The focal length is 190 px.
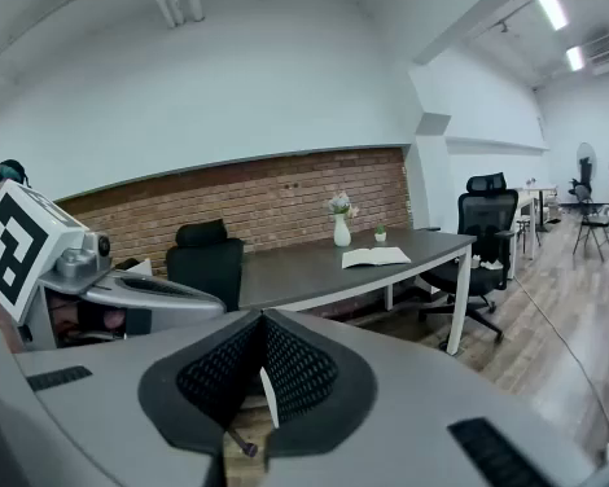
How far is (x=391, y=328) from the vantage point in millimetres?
1461

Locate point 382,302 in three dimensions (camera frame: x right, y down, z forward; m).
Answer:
(0.705, 0.532, 1.742)

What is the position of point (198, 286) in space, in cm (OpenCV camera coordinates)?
(-60.0, 26.9, 103.1)

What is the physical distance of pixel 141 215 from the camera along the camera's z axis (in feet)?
3.56

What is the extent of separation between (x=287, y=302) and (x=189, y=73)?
1560mm

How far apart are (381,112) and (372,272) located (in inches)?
53.22

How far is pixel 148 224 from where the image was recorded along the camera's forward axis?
3.646ft

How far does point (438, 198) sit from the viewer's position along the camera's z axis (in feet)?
5.06

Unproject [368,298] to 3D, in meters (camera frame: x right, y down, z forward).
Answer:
(0.556, 0.477, 1.695)

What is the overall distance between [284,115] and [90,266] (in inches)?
54.01

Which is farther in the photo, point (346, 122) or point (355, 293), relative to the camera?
point (346, 122)

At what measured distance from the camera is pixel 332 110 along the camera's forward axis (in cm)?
123.7

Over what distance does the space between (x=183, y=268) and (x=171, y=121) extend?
0.97m

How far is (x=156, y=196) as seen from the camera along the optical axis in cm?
109.6

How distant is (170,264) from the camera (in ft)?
3.36

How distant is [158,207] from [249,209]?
66.0cm

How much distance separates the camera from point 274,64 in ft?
3.45

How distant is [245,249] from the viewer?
1342 mm

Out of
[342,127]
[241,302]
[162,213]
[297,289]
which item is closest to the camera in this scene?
[241,302]

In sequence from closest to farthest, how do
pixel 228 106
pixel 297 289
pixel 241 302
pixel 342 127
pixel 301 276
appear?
pixel 241 302
pixel 297 289
pixel 301 276
pixel 228 106
pixel 342 127

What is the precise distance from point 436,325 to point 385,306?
455 mm

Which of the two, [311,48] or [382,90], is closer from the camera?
[311,48]

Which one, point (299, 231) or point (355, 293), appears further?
point (299, 231)
